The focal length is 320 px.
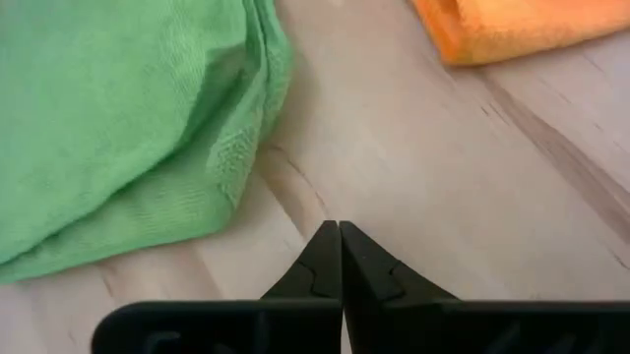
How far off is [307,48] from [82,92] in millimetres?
125

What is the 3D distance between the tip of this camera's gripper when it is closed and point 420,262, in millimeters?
31

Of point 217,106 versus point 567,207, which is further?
point 217,106

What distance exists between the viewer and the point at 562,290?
0.331 feet

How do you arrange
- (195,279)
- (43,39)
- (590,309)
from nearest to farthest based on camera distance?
1. (590,309)
2. (195,279)
3. (43,39)

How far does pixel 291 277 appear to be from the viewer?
2.63 inches

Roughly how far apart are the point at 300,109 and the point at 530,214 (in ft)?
0.309

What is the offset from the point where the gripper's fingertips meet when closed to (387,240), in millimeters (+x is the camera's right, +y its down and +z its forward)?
(17, 4, 9)

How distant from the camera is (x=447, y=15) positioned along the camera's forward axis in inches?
4.63

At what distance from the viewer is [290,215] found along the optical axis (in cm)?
13.0

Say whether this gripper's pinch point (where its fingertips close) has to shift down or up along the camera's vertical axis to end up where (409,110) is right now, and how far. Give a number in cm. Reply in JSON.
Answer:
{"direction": "up", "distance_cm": 4.5}

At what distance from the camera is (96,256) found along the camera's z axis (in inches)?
5.81

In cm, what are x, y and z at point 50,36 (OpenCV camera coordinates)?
(-15.2, -8.3, 18.4)

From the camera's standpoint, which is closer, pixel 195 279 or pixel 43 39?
pixel 195 279

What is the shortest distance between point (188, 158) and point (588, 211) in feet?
0.502

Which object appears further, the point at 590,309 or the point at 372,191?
the point at 372,191

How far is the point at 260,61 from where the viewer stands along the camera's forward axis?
0.135 meters

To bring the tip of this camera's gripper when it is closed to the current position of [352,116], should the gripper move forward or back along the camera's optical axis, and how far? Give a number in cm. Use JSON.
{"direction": "forward", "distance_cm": 2.1}

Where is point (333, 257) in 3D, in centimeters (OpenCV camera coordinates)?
(0.5, 1.9, 7.7)

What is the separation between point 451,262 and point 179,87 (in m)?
0.137

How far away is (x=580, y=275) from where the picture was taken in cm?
10.0

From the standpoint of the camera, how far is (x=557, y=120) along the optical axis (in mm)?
110

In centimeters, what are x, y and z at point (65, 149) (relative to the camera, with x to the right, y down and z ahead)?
(-12.8, -1.5, 16.4)

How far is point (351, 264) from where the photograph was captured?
0.080 meters

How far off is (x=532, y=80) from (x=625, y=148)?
0.036 meters

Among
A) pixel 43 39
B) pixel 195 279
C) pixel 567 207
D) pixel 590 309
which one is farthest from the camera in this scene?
pixel 43 39

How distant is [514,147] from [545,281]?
46mm
